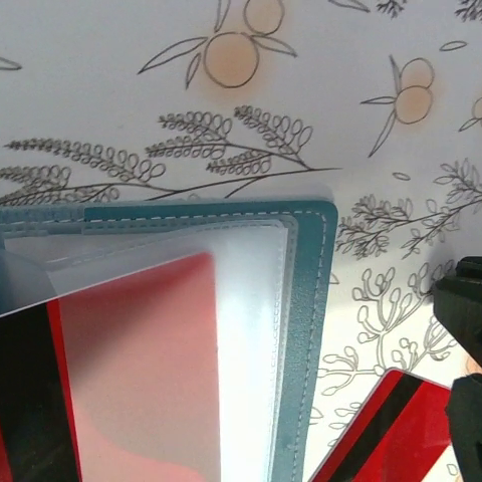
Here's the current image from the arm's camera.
Question: Does the hand's line of travel pass the red credit card at (390, 447) at a distance of 40mm or less?
Answer: No

Question: You're looking through the wrist camera. How would you move to aim straight at the card holder at (41, 251)? In mm, please. Just the number. Use signs: + is right and down.
Answer: (-42, -32)

Question: Suppose you drive the end effector forward by 24mm. Would you still come up short of the red credit card at (390, 447)?
Answer: Yes

